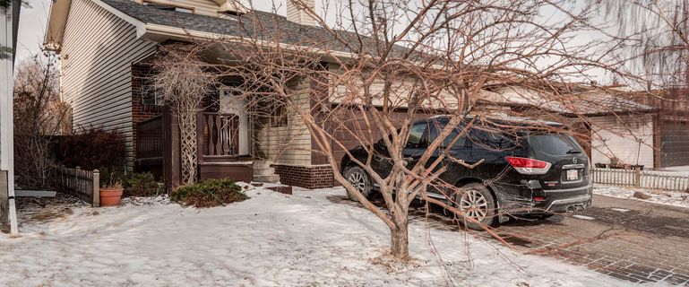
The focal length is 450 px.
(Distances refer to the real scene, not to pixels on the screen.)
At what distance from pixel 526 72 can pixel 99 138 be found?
1052cm

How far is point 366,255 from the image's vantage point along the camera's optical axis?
4.95 m

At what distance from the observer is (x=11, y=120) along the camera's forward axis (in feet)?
20.0

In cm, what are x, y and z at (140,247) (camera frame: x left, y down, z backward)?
(236, 120, -518)

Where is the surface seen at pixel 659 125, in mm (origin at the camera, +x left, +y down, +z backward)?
(-13331, -776, -18906)

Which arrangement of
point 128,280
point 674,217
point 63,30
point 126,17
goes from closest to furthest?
point 128,280, point 674,217, point 126,17, point 63,30

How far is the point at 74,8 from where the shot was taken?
16.8 meters

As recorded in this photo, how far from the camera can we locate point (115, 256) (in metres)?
4.75

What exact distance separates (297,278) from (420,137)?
4.36m

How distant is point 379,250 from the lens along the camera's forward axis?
16.7ft

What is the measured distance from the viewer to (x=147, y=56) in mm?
10789

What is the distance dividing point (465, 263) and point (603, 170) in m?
11.5

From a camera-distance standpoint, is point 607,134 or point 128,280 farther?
point 607,134

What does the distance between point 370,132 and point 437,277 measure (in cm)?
166

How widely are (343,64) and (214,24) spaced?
8.02 m

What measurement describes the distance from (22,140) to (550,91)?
10.4 m

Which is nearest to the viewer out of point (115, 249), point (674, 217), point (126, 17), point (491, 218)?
point (115, 249)

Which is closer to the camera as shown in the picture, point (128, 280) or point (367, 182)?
point (128, 280)

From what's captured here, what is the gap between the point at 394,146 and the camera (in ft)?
15.3

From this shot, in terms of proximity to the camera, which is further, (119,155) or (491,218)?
(119,155)

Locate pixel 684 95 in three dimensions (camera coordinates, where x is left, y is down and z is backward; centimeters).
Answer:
(-889, -126, -1171)

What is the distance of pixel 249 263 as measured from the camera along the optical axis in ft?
15.1

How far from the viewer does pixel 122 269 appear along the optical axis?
14.1ft
